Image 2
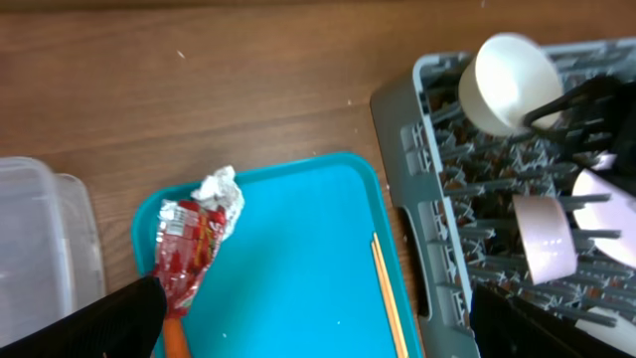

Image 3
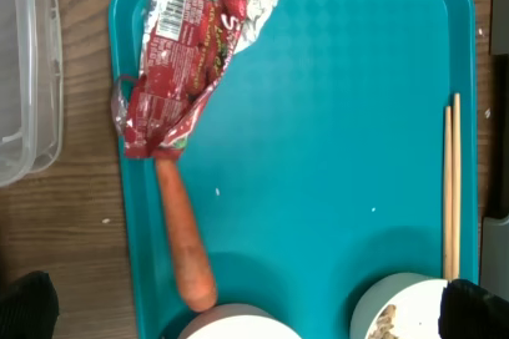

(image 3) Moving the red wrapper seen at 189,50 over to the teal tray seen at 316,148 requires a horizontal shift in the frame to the right.
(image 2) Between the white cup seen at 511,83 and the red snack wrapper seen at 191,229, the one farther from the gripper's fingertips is the white cup.
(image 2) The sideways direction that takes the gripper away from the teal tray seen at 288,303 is right.
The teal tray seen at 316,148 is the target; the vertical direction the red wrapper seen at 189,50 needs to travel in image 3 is down.
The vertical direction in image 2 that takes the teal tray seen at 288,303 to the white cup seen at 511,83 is up.
